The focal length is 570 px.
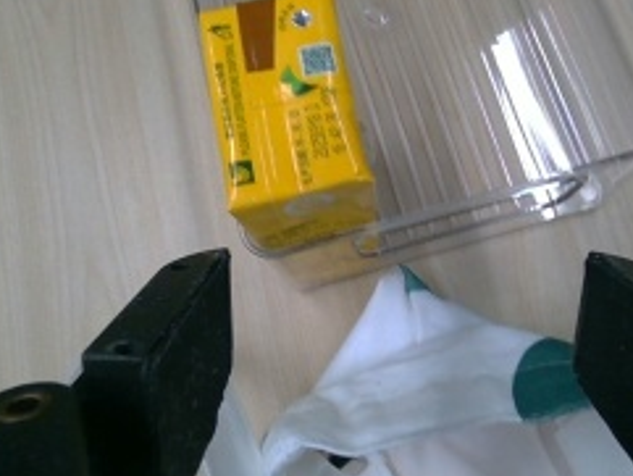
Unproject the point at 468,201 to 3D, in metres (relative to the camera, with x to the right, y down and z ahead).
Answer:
(0.070, -0.017, 0.260)

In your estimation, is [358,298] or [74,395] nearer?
[74,395]

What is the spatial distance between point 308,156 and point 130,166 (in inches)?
6.28

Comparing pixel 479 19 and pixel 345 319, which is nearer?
pixel 345 319

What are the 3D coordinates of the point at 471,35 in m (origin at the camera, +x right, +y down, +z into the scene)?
(0.078, -0.102, 0.284)

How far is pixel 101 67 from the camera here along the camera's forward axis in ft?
0.999

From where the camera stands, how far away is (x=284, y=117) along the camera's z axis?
0.521 feet

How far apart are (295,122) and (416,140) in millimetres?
127

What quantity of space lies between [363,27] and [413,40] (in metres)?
0.027

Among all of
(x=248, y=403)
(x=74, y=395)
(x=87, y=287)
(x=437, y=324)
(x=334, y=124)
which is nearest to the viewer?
(x=74, y=395)

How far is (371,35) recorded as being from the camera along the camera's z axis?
0.290 metres

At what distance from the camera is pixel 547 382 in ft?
0.578

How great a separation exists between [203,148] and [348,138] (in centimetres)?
14.6

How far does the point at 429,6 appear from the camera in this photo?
291 millimetres

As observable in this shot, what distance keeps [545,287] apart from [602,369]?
0.549 ft

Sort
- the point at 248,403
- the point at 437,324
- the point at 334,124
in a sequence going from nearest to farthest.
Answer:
the point at 334,124 → the point at 437,324 → the point at 248,403

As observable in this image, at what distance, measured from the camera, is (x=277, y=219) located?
0.165m

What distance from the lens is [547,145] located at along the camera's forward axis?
264 millimetres

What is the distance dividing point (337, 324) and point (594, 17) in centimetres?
20.0

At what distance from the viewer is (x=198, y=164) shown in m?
0.283

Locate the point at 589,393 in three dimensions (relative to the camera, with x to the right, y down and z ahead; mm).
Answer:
(46, 26, 93)

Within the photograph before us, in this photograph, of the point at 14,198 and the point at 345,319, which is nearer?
the point at 345,319

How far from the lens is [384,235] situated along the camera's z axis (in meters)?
0.262
